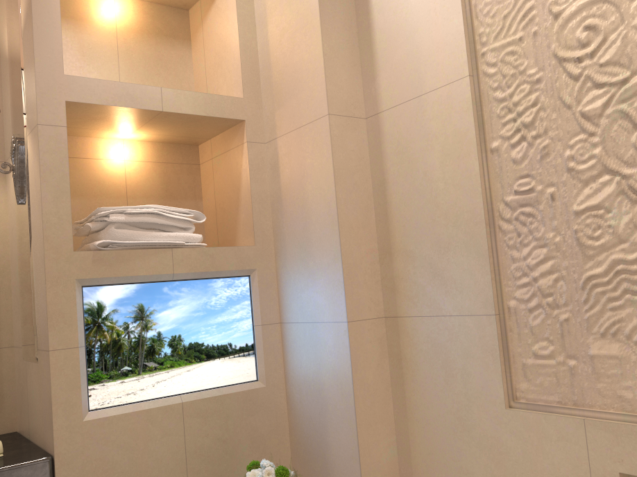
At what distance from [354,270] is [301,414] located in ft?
1.78

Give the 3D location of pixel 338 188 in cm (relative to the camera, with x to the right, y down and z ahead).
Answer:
(6, -15, 189)

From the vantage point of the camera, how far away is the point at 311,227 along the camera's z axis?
6.50ft

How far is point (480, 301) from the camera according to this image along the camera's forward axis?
1.63m

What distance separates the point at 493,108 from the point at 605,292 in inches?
21.7

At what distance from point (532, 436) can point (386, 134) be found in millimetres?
953

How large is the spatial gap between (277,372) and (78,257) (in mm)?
769

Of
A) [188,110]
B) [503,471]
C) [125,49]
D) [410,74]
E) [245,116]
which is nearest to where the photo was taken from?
[503,471]

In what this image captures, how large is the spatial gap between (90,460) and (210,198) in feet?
3.43

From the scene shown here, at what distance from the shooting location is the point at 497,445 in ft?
5.25

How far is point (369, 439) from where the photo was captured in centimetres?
184

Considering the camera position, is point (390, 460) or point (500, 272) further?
point (390, 460)

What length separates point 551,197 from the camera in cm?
149

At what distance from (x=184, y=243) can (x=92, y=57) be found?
2.72ft

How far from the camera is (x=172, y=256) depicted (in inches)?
76.3

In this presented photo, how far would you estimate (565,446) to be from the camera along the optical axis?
4.75 feet

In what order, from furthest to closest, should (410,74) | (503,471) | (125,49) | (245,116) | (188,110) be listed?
(125,49)
(245,116)
(188,110)
(410,74)
(503,471)

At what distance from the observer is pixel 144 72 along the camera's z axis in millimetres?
2355

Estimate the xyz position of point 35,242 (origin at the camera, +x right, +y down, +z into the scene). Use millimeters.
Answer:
(-826, 11, 1792)

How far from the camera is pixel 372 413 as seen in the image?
1862 millimetres

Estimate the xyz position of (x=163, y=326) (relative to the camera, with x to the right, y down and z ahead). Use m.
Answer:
(-0.48, 0.27, 1.91)

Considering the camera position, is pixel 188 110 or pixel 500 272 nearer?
pixel 500 272

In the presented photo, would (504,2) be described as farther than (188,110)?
No
